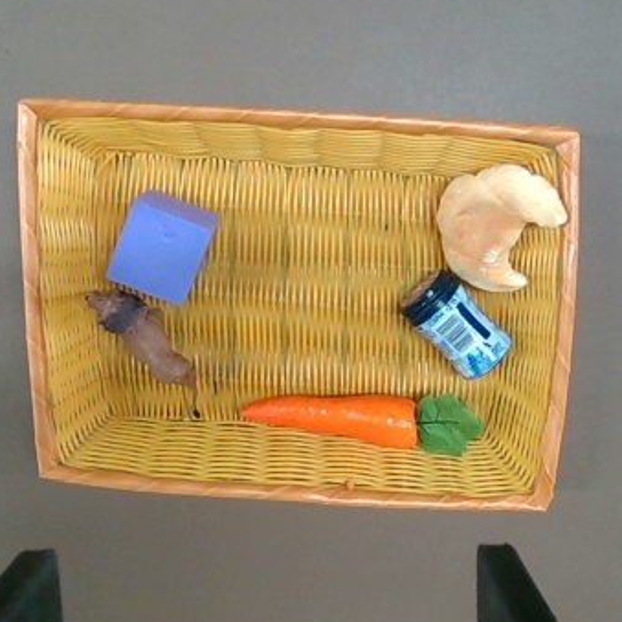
The sideways correction needed to align the end effector with the basket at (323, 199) is 1.9 cm to the right.
Pointing the TCP at the basket means moving it in the image up.
Along where the gripper points, the separation between its tips and the basket is 40.5 cm.
